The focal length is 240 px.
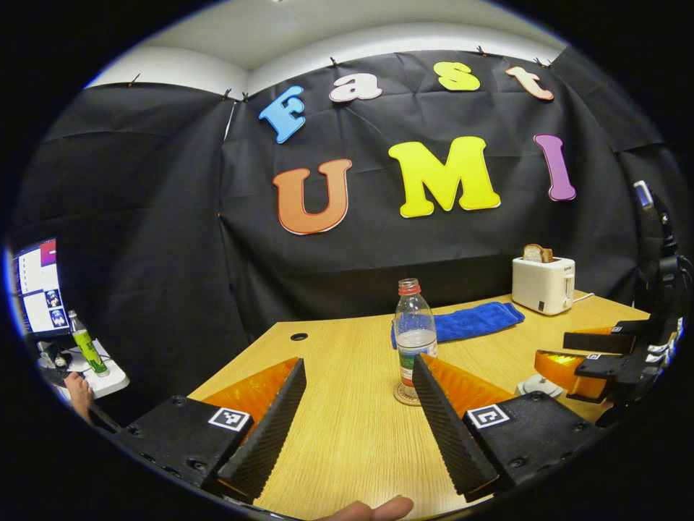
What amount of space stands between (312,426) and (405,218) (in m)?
0.632

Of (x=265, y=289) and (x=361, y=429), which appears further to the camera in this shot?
(x=265, y=289)

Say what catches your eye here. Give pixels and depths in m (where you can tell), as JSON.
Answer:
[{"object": "blue cloth", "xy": [472, 321], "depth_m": 0.470}, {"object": "water bottle", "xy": [415, 338]}, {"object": "bench", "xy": [350, 434], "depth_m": 0.221}, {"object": "round coaster", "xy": [405, 398], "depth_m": 0.281}, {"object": "toaster", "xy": [543, 284], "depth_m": 0.425}, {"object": "teapot", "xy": [538, 386]}]

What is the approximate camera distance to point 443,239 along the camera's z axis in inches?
25.09

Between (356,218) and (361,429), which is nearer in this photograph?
(361,429)

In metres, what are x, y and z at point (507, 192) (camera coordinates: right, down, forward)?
(0.513, -0.253, 0.579)

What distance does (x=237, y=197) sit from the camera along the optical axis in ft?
2.530

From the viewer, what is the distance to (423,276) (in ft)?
2.161

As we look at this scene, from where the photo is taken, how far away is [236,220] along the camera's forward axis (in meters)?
0.767

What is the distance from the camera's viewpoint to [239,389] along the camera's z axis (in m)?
0.095

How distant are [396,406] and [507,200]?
716mm

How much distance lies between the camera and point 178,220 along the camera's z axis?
0.621 metres

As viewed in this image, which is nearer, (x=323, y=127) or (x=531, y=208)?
(x=531, y=208)

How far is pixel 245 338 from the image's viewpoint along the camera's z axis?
0.762m

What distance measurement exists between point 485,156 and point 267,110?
0.942 meters

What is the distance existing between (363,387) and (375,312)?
38.9cm

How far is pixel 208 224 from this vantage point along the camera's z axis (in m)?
0.722

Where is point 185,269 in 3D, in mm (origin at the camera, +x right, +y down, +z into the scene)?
(-542, 32, 627)
